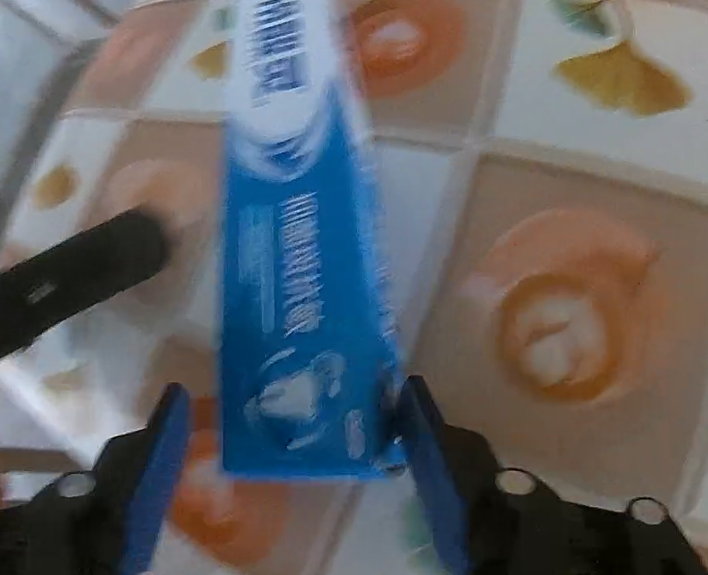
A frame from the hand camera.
<question>The spot at column 691, row 350 vs the spot at column 104, row 12, which is nearer the lens?
A: the spot at column 691, row 350
B: the spot at column 104, row 12</question>
<answer>A</answer>
<question>The spot at column 130, row 25 vs the spot at column 295, row 225, which is nearer the lens?
A: the spot at column 130, row 25
B: the spot at column 295, row 225</question>
<answer>B</answer>
<question>The spot at column 333, row 217 vs the spot at column 407, row 101, which is nearer the lens?
A: the spot at column 407, row 101
B: the spot at column 333, row 217</question>
<answer>B</answer>
<question>Give me the depth of the spot at column 142, row 342.
A: 123 mm
B: 189 mm</question>
<answer>B</answer>
<question>Let me check the distance from the spot at column 130, row 25 to the spot at column 333, row 217.
A: 272 mm
B: 495 mm</question>
<answer>A</answer>
